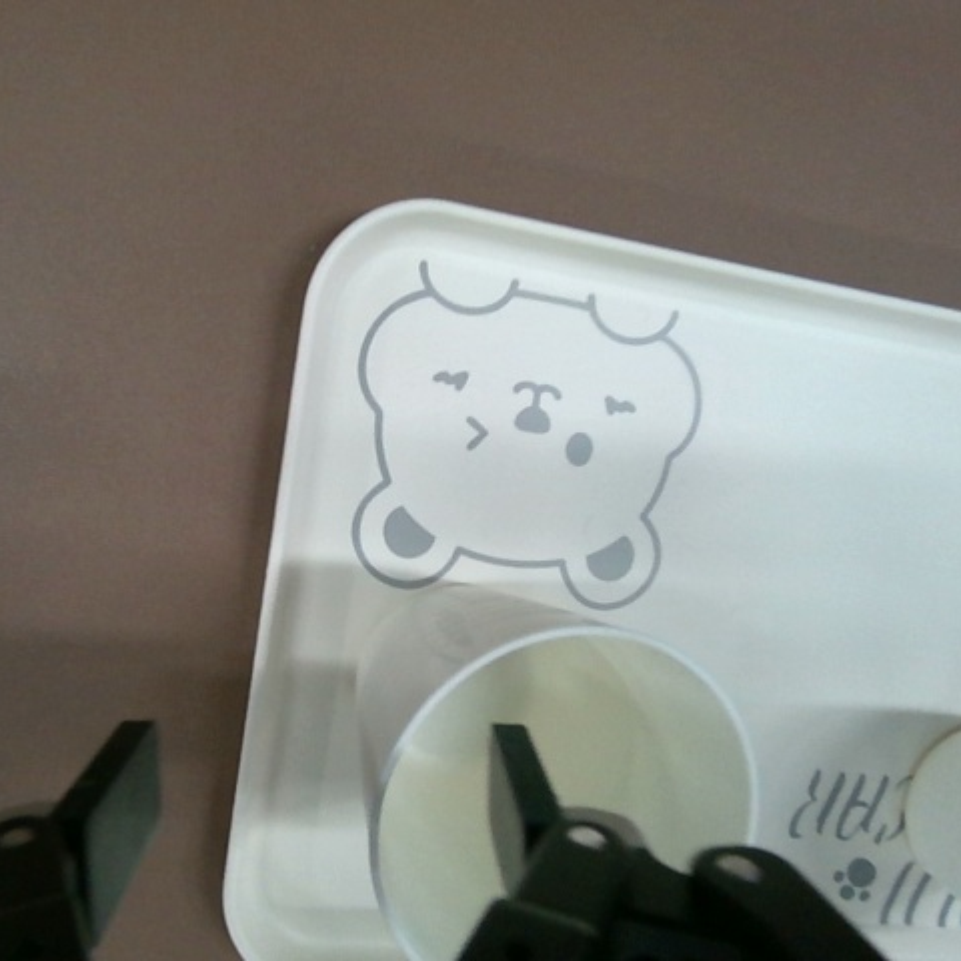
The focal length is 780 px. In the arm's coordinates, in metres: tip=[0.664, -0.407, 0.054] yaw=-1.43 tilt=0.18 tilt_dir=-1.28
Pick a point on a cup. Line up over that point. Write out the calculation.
Cup: at (647, 781)
Going straight down, the gripper lands at: (301, 705)
Gap right in the picture ≈ 0.079 m
Gap up in the picture ≈ -0.012 m
Picture right, in the arm's axes = (cos(yaw), sin(yaw)) = (cos(-1.43), sin(-1.43)) = (0.140, -0.990)
Picture up, in the arm's axes = (-sin(yaw), cos(yaw)) = (0.990, 0.140)
Move = gap right × picture right + gap up × picture up = 0.079 × (0.140, -0.990) + (-0.012) × (0.990, 0.140) = (-0.001, -0.080) m
New position = tip + move = (0.664, -0.407) + (-0.001, -0.080) = (0.663, -0.487) m
Distance to move = √((-0.001)² + (-0.080)²) = 0.080 m
Already lined up (within 0.02 m)? 0.080 ≥ 0.02, so no
